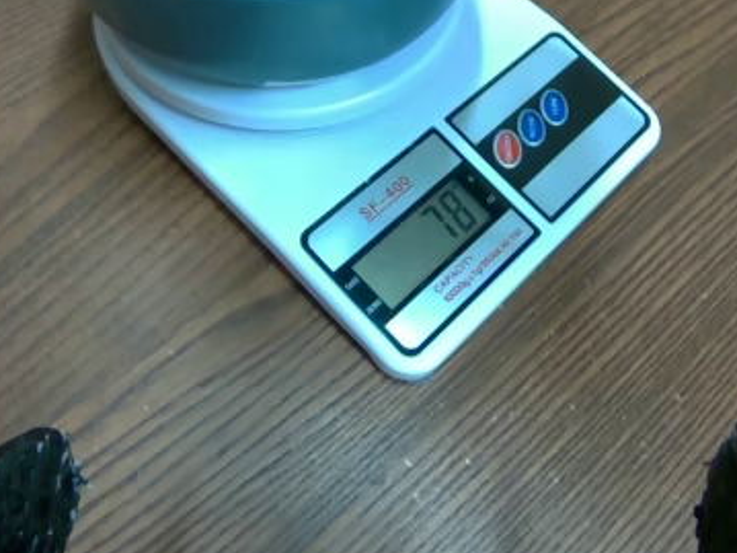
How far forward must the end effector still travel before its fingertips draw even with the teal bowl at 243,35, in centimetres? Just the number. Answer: 11.6
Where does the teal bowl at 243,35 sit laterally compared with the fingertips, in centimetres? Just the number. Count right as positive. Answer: -4.3
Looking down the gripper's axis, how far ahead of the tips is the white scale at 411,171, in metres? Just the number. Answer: 0.154
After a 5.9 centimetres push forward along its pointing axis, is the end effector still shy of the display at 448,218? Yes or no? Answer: yes
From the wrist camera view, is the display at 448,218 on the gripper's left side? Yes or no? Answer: no
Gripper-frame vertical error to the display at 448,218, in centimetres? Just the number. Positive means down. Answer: 2.7
